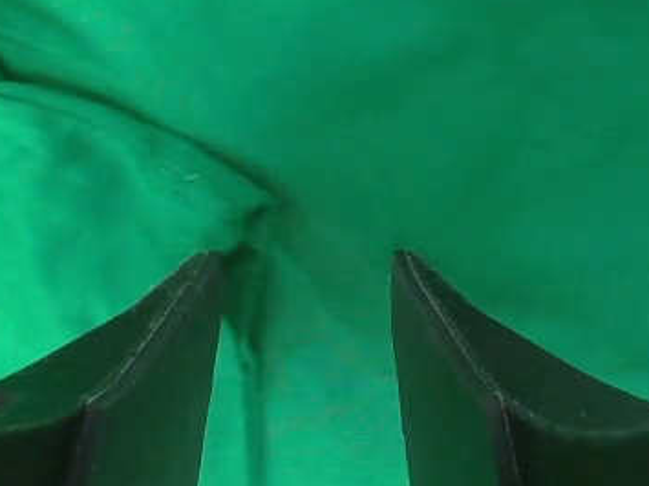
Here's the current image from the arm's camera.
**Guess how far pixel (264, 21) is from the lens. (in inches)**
About 5.7 inches.

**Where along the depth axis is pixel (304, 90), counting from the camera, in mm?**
I'd say 150 millimeters.

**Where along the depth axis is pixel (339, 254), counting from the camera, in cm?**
16.9 centimeters or so.

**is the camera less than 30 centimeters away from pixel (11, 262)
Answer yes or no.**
Yes

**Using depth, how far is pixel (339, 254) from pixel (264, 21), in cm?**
Just about 5.6 centimeters.

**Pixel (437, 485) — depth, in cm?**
9.8 centimeters.

